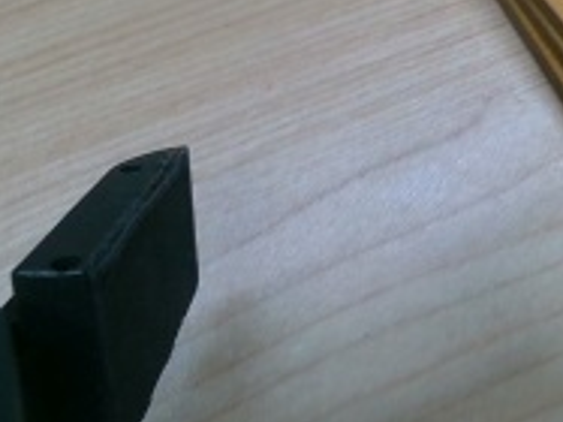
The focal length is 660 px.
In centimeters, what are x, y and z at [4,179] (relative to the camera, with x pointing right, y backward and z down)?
(-5.4, -13.4, -0.7)

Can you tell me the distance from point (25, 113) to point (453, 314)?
9.6cm

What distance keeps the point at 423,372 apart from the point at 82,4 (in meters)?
0.110

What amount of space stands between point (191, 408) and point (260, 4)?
3.51 inches

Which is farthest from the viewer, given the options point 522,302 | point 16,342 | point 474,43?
point 474,43

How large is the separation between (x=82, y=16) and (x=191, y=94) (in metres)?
0.034

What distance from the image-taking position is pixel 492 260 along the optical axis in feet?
0.399

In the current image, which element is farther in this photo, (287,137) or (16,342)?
(287,137)

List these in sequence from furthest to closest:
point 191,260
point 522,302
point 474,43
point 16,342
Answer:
1. point 474,43
2. point 522,302
3. point 191,260
4. point 16,342

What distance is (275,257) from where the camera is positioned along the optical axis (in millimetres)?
124

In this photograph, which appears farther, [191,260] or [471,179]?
[471,179]

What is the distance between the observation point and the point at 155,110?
5.47 inches

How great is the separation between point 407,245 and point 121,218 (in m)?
0.064

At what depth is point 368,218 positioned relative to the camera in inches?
4.98

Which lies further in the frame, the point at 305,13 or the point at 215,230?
the point at 305,13

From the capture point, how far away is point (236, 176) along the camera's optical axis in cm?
13.2

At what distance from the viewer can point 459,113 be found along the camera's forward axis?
0.136 meters

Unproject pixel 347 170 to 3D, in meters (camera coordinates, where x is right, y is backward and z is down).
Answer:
(0.013, -0.131, -0.008)

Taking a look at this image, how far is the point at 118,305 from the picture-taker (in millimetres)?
72

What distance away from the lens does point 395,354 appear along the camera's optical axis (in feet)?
0.379

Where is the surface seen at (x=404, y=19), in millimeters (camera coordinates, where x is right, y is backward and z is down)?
(29, -147, -44)

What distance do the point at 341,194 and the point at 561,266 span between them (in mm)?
44

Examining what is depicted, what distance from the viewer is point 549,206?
0.126 meters
